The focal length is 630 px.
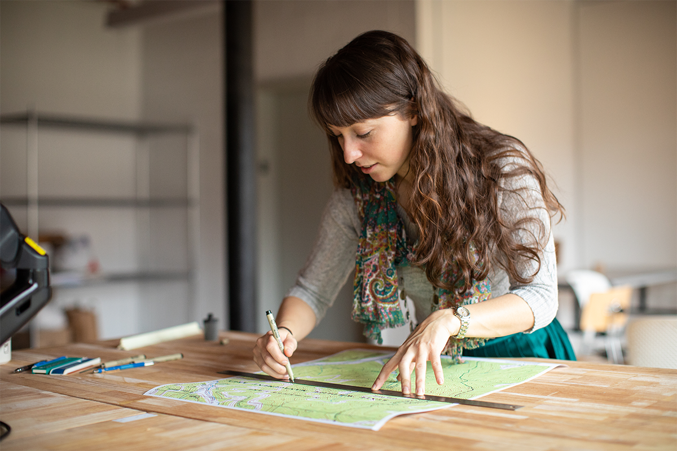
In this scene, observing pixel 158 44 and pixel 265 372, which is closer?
pixel 265 372

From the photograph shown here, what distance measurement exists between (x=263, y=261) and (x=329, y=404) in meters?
3.32

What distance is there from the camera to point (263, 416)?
3.40 ft

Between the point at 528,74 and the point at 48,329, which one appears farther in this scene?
the point at 528,74

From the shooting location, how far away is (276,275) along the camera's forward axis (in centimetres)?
441

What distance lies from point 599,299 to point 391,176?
9.87 feet

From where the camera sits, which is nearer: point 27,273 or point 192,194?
point 27,273

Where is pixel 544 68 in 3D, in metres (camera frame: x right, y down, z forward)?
(1.68, -1.29, 5.20)

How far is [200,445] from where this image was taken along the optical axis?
894mm

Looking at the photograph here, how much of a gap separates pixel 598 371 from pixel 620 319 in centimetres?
342

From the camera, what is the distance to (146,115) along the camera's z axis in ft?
16.5

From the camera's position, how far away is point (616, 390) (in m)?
1.14

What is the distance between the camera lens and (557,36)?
5402 mm

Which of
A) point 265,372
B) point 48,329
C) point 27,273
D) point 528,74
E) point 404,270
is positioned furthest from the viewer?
point 528,74

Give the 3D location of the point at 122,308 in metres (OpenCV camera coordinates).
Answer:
(-1.69, 0.65, 4.97)

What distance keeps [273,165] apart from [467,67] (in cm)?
145

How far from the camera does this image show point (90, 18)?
16.0 ft

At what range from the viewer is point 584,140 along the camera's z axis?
5668 millimetres

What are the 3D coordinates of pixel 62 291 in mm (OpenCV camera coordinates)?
(-1965, 469, 4527)

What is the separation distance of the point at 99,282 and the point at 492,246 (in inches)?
139

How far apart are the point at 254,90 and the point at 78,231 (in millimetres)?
2085

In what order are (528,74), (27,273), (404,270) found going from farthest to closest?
(528,74) > (404,270) > (27,273)

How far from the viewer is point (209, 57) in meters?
4.60
